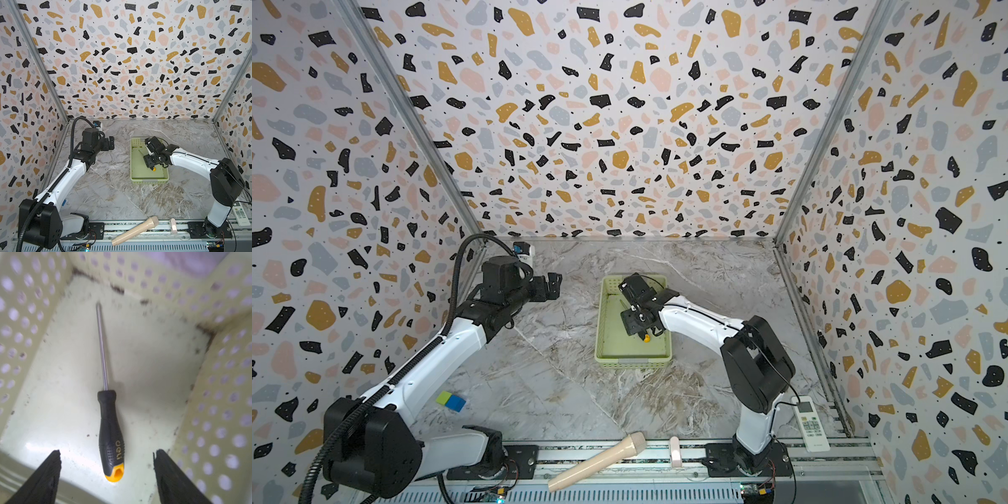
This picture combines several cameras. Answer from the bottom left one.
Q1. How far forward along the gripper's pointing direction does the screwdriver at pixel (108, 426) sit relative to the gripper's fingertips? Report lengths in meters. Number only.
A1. 0.048

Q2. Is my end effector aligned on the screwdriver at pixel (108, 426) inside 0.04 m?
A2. yes

